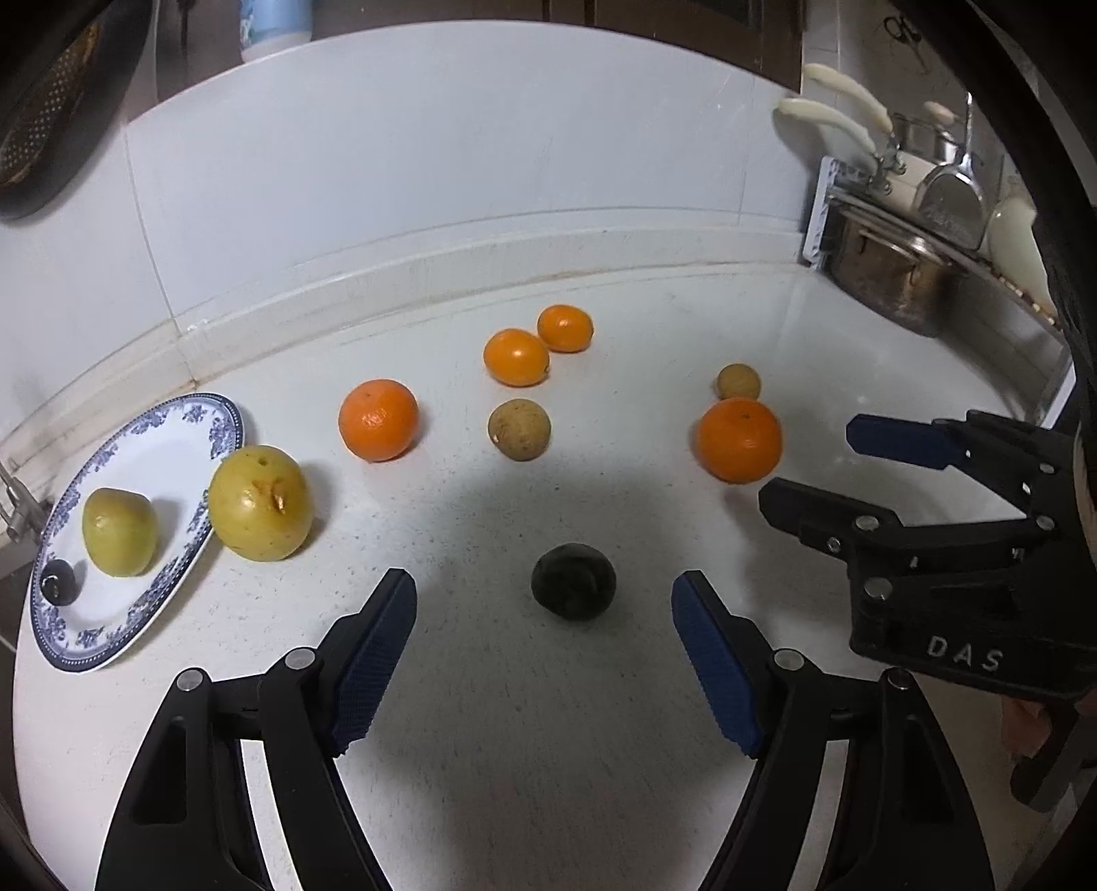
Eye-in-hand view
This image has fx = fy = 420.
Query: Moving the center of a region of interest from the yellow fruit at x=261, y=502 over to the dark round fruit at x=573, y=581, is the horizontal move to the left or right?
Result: Right
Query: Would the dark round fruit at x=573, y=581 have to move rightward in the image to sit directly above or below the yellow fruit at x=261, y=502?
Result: No
